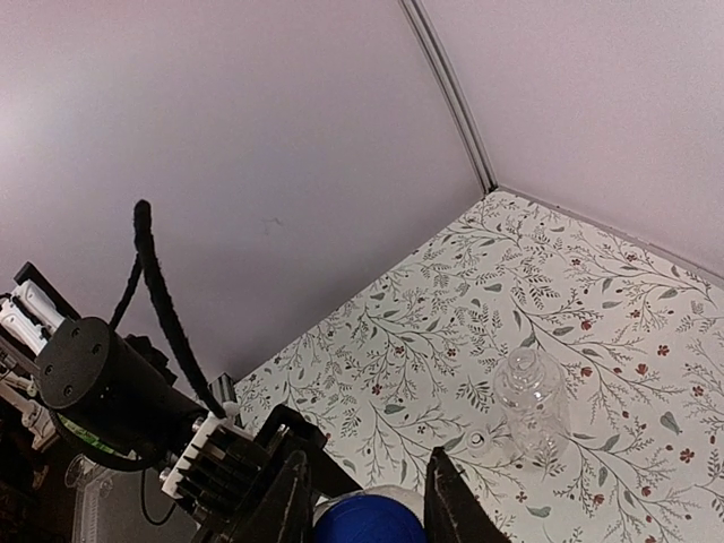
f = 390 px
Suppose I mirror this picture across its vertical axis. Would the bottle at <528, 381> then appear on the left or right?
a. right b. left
b.
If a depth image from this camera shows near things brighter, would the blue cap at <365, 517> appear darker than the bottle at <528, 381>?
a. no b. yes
a.
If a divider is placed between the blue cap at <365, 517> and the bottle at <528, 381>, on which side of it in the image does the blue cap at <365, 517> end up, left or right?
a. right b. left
b.
